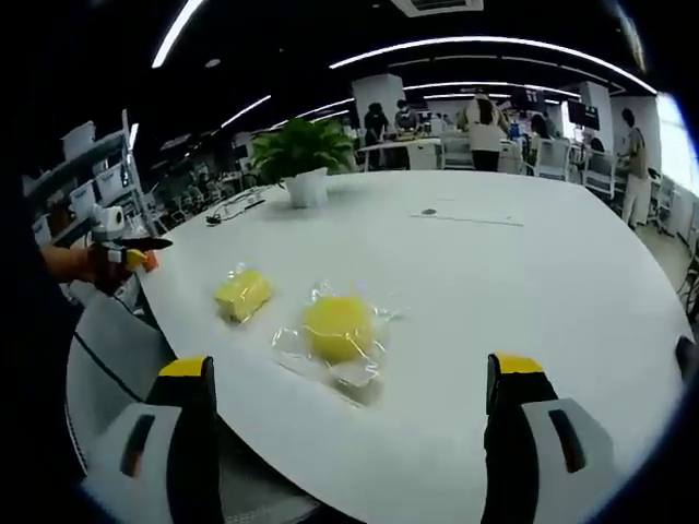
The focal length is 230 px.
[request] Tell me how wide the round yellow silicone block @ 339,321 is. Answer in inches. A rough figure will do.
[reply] 3 inches
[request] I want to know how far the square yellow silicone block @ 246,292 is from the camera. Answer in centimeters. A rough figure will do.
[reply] 35 centimeters
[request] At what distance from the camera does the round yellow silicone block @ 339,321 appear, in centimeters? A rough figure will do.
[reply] 25 centimeters
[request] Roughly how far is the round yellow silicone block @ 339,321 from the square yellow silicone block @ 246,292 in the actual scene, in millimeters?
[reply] 191 millimeters
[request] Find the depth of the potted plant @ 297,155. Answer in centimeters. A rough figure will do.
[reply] 70 centimeters
